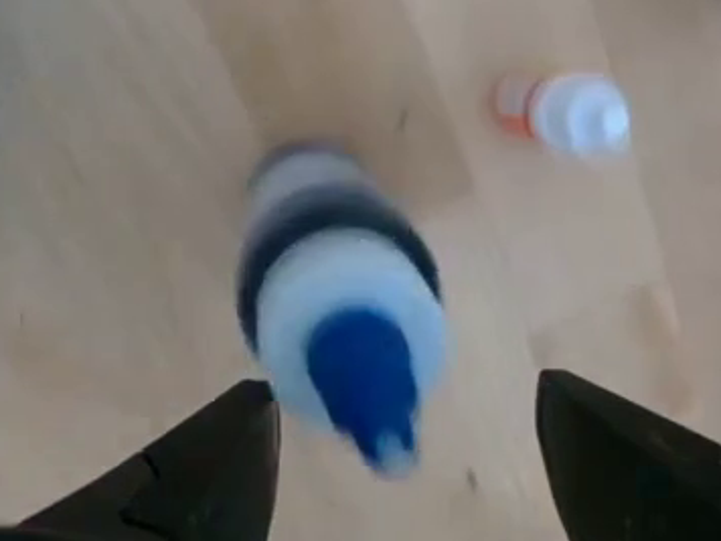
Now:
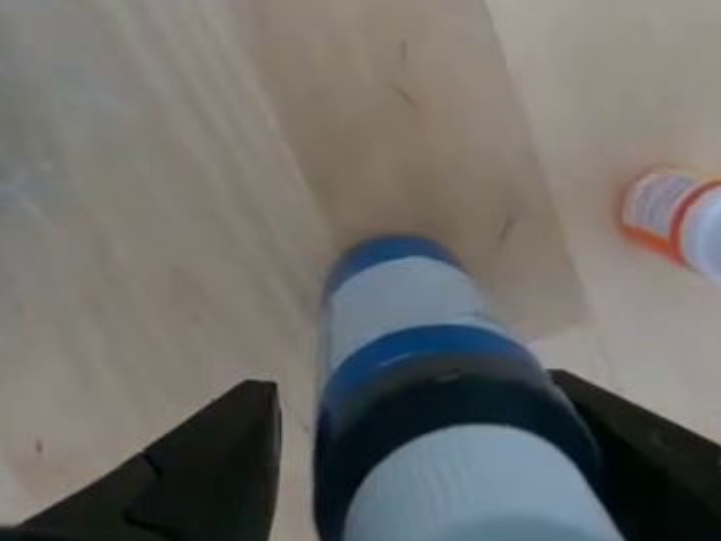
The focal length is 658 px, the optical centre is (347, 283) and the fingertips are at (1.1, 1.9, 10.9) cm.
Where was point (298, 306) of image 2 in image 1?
[235, 192]
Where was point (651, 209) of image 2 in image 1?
[512, 98]
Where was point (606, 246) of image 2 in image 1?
[484, 129]
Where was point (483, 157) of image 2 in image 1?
[381, 63]
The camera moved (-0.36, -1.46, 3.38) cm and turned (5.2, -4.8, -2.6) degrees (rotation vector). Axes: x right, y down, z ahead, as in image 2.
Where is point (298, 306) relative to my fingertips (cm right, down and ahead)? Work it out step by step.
In image 1: (235, 192)
Lens distortion: small
Corrected for the turn = (235, 192) rotated by (-5.2, 4.8, 2.6) degrees = (295, 249)
Shift in y = 249 - 306 = -57 px
Pixels from centre = 249 - 283 = -34 px
Depth = (focal length · move down - pixels from centre · move ahead) / shift = (658 · (-1.46) - (-34) · 3.38) / (-57) = (-960.68 - (-114.92)) / (-57) = -845.76 / (-57) = 14.8 cm
Right of the camera = (x - centre x) · depth / focal length = (298 - 347) · 14.8 / 658 = -1.1 cm
Down from the camera = (y - centre y) · depth / focal length = (306 - 283) · 14.8 / 658 = 0.5 cm
Offset = (right, down, depth) - fingertips = (-1.1, 0.5, 14.8) - (1.1, 1.9, 10.9) = (-2.2, -1.4, 3.9) cm
Would closing now pinch that exact spot? no
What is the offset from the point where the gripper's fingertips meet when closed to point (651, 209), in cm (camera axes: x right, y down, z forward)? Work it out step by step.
In image 1: (512, 98)
Lens distortion: small
Corrected for the turn = (512, 98) rotated by (-5.2, 4.8, 2.6) degrees = (575, 166)
Shift in x = 575 - 651 = -76 px
Pixels from centre = 575 - 347 = 228 px
Depth = (focal length · move right - pixels from centre · move ahead) / shift = (658 · (-0.36) - 228 · 3.38) / (-76) = (-236.88 - 770.64) / (-76) = -1007.52 / (-76) = 13.3 cm
Right of the camera = (x - centre x) · depth / focal length = (651 - 347) · 13.3 / 658 = 6.1 cm
Down from the camera = (y - centre y) · depth / focal length = (209 - 283) · 13.3 / 658 = -1.5 cm
Offset = (right, down, depth) - fingertips = (6.1, -1.5, 13.3) - (1.1, 1.9, 10.9) = (5.0, -3.4, 2.4) cm
Would closing now pinch that exact spot? no
